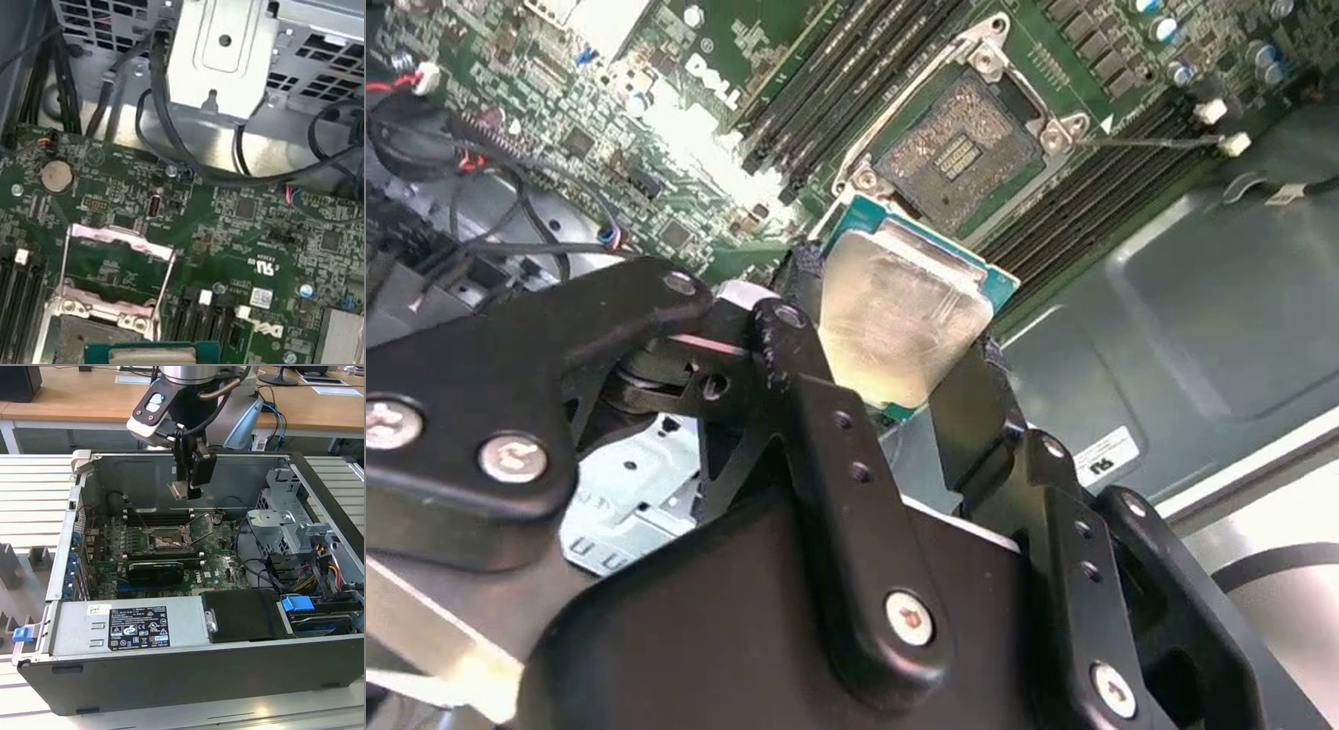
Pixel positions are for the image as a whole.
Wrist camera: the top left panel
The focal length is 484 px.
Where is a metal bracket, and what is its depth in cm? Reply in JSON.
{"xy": [234, 33], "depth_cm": 23.4}
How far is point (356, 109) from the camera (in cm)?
32.3
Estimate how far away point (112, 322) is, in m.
0.301
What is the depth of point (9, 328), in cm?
30.6
